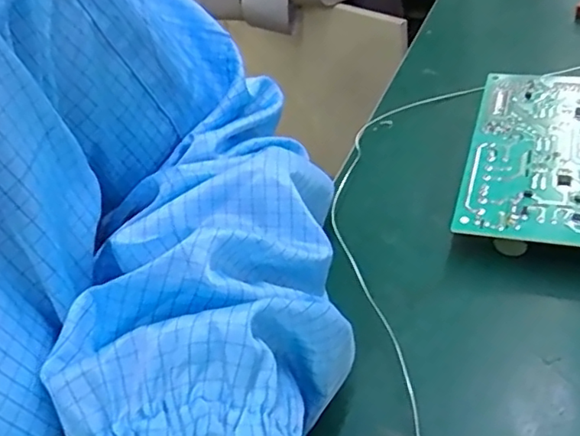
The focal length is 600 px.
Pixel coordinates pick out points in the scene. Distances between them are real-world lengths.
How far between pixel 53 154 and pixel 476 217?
19.3 centimetres

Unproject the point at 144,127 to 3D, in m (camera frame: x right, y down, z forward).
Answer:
(-0.061, -0.039, 0.262)

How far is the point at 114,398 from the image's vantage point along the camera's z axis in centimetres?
17.8

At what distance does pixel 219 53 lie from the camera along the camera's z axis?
298 mm

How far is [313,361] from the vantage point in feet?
0.695

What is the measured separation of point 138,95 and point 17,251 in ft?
0.279

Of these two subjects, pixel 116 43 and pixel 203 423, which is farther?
pixel 116 43

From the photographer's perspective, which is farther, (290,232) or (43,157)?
(290,232)

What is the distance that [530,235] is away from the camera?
276 millimetres

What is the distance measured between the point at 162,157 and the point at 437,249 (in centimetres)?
14.2

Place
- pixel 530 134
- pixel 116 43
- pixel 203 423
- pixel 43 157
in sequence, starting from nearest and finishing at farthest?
pixel 203 423 → pixel 43 157 → pixel 116 43 → pixel 530 134

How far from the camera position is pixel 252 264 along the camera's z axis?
0.729 feet

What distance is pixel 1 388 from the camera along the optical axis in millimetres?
180

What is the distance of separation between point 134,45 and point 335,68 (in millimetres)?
895

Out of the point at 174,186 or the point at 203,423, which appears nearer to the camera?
the point at 203,423

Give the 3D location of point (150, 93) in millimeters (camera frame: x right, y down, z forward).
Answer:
(-58, -52, 257)

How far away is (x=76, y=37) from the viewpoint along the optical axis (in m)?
0.221

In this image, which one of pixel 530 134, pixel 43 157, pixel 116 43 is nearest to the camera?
pixel 43 157

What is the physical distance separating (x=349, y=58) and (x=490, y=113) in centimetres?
75.1

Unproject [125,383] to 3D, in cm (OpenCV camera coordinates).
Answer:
(-4.6, 4.7, 17.9)

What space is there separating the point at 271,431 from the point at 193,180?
109 millimetres

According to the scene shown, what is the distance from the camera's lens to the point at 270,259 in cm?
22.4

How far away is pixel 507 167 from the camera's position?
1.031 ft
